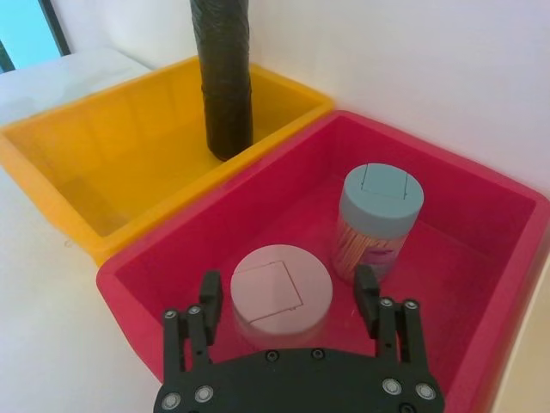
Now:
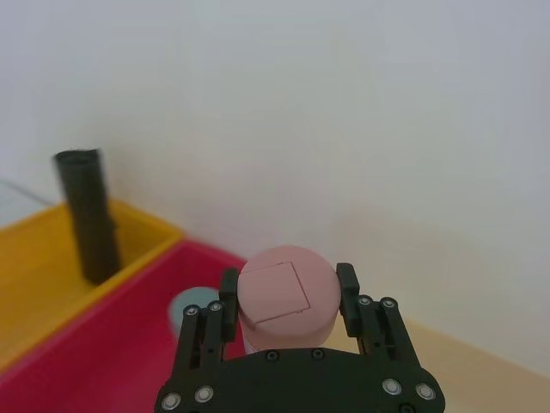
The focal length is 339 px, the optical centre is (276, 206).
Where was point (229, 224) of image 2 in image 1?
[409, 88]
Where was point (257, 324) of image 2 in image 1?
moved
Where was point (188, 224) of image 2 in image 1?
[341, 92]
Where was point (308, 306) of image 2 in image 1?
moved
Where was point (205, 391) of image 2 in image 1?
on the gripper
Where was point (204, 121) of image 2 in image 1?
out of view
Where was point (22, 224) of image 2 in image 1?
[144, 80]
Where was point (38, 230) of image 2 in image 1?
[159, 90]
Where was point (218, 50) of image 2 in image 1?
out of view
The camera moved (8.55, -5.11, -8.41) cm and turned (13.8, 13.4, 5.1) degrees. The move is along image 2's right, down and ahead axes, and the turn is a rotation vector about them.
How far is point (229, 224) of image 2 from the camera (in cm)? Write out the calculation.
Same point in image 1: (409, 88)
Lens distortion: small
With the camera's turn undone = (409, 88) rotated by (-13.8, -13.4, -5.1) degrees = (313, 172)
Shift in x = 313 - 229 = 84 px
Pixels from centre = 313 - 276 = 37 px
Depth = (focal length * move right - pixels from centre * move ahead) / shift = (339 * 8.55 - 37 * (-8.41)) / 84 = (2898.45 - (-311.17)) / 84 = 3209.62 / 84 = 38.2 cm
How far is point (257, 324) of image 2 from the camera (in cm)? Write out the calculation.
Same point in image 1: it moved, so can't triangulate
Depth by eye ~ 15.1 cm
